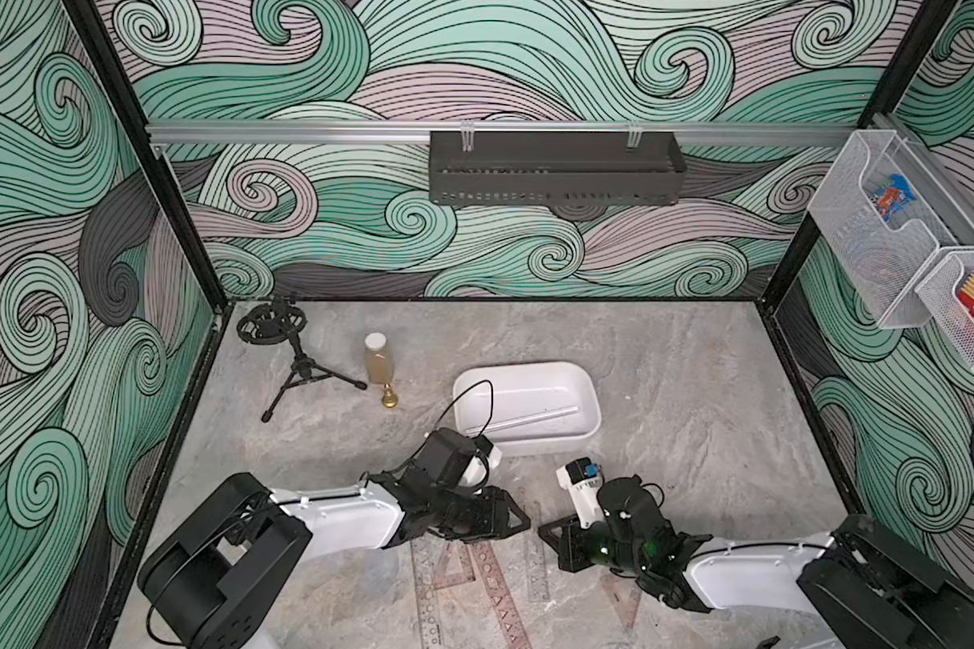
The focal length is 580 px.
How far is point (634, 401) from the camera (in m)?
1.075
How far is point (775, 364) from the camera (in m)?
1.137
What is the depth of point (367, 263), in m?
1.235
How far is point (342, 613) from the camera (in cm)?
83.3
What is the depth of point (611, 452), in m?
1.001
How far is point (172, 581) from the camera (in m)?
0.463
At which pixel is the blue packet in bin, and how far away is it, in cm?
(898, 191), 84.8 cm
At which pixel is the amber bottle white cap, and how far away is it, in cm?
(379, 352), 103.6 cm
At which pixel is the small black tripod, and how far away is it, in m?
(270, 322), 0.874 m
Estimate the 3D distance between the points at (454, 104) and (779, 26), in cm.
50.3
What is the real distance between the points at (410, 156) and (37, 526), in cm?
78.2
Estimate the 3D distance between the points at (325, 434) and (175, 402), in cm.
32.3
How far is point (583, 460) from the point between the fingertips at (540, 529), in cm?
14.5
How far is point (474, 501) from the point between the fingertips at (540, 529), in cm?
15.7
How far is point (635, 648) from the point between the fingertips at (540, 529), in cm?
20.3
